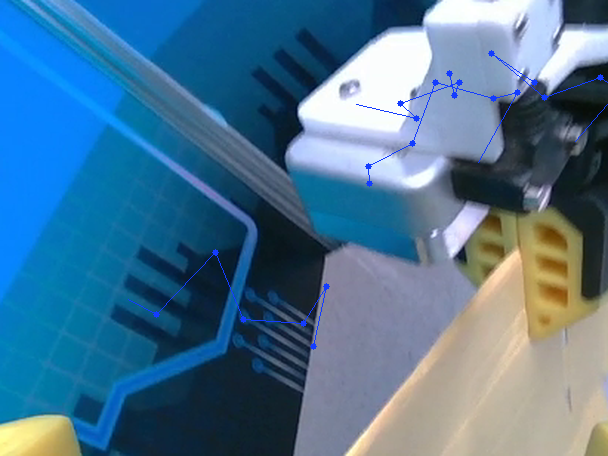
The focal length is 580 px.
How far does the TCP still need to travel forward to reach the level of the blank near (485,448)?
7.1 cm

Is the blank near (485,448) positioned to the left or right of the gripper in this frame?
right

